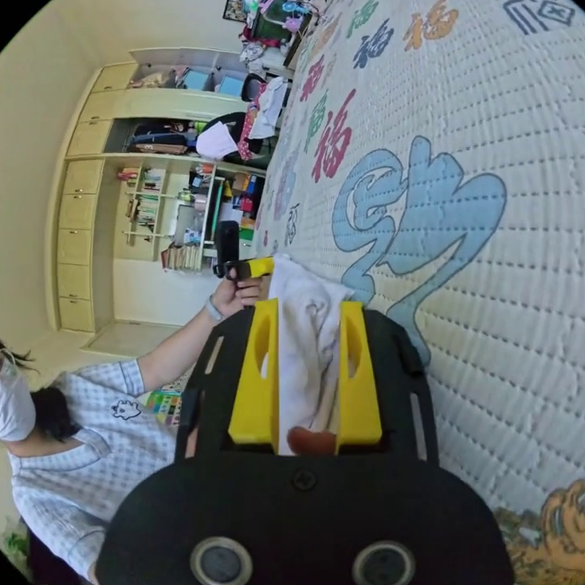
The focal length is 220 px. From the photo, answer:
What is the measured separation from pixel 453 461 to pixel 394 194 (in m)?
0.136

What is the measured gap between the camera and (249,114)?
1.303 metres

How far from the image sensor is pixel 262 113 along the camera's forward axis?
3.381 ft

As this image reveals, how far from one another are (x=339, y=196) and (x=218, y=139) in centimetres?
171.5

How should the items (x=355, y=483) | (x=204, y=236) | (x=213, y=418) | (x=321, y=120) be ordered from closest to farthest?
(x=355, y=483)
(x=213, y=418)
(x=321, y=120)
(x=204, y=236)

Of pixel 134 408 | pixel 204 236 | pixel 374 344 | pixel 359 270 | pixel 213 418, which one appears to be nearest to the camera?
pixel 213 418

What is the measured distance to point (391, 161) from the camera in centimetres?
11.9

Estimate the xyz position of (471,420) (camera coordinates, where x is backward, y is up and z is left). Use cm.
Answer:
(-5.6, -4.6, -6.5)

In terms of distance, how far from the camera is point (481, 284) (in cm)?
6.3

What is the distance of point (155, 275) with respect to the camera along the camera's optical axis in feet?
8.258

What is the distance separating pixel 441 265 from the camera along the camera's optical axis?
0.082 meters

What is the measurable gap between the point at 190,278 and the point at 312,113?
2637mm

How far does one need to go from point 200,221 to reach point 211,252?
347 millimetres

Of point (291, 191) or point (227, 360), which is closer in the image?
point (227, 360)

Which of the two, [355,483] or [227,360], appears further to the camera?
[227,360]

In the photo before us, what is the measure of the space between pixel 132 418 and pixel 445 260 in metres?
0.523

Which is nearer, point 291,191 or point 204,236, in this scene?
point 291,191

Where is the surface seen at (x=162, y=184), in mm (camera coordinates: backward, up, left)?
(-2192, 1242, 1499)

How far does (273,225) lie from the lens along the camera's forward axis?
49.1 centimetres

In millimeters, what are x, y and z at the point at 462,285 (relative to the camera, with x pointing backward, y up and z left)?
(-72, 4, -66)

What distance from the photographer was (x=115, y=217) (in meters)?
2.206

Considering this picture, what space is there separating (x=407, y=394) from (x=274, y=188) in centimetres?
59.7

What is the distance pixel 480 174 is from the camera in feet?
0.206
